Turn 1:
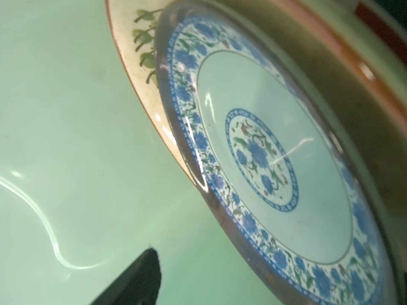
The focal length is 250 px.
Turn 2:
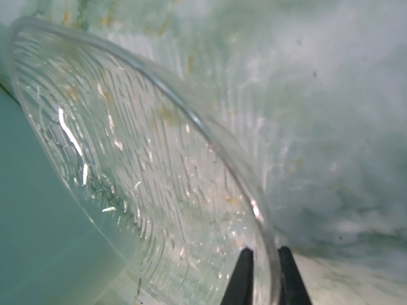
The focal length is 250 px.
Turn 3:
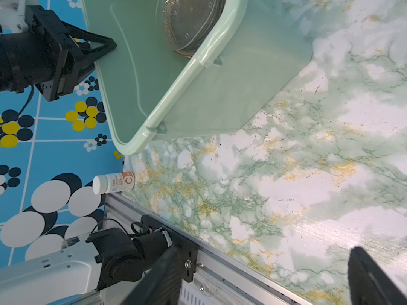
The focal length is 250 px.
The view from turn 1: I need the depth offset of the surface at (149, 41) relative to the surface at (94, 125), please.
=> approximately -56 millimetres
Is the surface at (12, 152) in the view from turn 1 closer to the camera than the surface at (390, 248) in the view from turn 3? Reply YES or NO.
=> YES
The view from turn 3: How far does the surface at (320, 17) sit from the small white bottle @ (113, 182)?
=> approximately 562 millimetres
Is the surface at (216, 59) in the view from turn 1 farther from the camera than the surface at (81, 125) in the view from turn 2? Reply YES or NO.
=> NO
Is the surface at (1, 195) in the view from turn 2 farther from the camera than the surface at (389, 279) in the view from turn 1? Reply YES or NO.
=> YES
